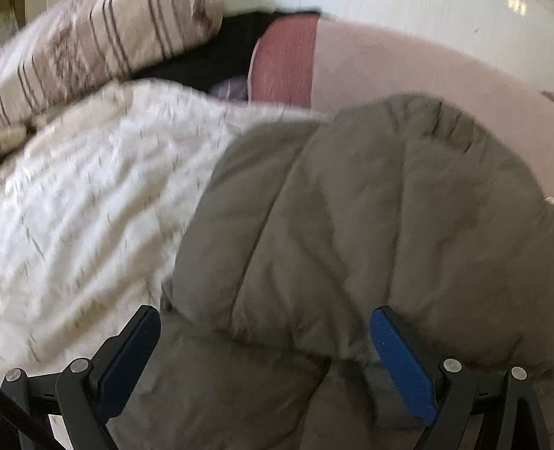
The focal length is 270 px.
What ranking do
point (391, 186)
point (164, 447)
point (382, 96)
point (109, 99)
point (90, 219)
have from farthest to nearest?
point (109, 99) > point (382, 96) > point (90, 219) > point (391, 186) > point (164, 447)

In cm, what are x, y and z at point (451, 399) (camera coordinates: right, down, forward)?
(4.7, 4.6, 4.9)

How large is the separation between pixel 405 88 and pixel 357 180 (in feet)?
0.868

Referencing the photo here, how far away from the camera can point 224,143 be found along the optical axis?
32.9 cm

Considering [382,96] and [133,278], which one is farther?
[382,96]

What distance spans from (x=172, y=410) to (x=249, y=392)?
3.8 centimetres

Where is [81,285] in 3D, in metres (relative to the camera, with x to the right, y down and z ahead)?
(-0.155, 0.047, 0.169)

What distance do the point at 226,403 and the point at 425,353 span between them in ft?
0.290

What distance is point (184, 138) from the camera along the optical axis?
32.7 cm

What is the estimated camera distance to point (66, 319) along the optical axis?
0.143 m

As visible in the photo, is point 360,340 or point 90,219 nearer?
point 360,340

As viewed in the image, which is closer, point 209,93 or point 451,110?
point 451,110

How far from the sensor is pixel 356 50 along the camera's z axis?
318mm

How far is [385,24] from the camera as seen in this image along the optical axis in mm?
459

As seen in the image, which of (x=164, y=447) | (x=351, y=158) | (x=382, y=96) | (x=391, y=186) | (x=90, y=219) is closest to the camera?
(x=164, y=447)

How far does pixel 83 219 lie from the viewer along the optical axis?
0.732 feet

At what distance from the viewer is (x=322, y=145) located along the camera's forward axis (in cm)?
17.6

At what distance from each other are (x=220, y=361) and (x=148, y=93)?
0.421m

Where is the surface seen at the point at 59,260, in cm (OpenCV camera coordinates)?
(-19.7, 3.1, 18.3)

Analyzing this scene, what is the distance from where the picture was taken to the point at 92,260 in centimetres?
18.9

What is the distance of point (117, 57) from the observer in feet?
1.067

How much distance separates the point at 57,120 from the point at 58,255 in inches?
12.25

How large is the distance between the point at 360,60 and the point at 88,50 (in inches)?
16.86
